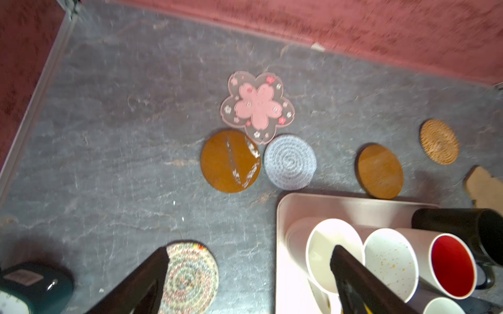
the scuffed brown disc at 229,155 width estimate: 0.105 meters
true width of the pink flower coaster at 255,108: 0.150 meters
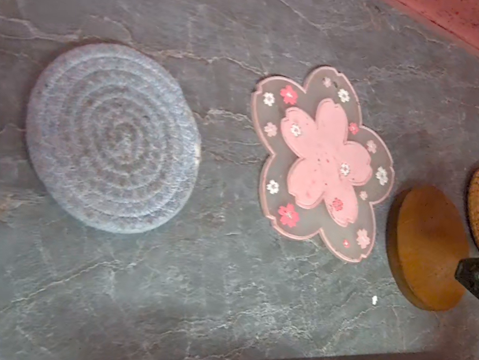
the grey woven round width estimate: 0.102 meters
